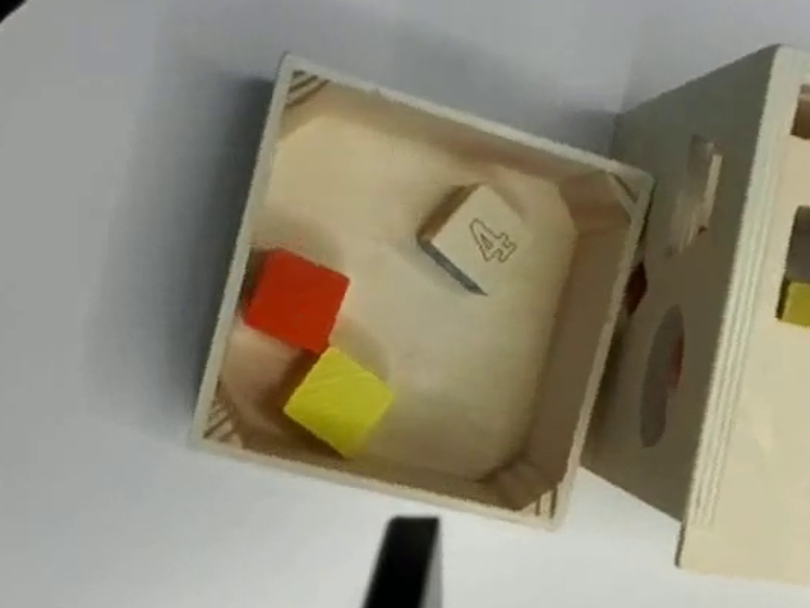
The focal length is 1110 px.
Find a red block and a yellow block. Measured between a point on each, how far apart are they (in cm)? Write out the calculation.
Red block: pixel (298, 300), depth ≈ 40.0 cm
Yellow block: pixel (339, 402), depth ≈ 41.0 cm
Offset in the image plane ≈ 3.9 cm
Depth offset = 41.0 - 40.0 = 1.0 cm
Straight-line distance = √(offset in the image plane² + depth offset²) = √(3.9² + 1.0²) = 4.0 cm
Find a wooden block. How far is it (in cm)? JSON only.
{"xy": [477, 237], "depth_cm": 41.2}
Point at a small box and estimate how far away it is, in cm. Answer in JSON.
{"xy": [453, 382], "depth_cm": 44.8}
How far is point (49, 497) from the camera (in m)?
0.420
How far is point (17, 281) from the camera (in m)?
0.407
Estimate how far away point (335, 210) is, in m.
0.426
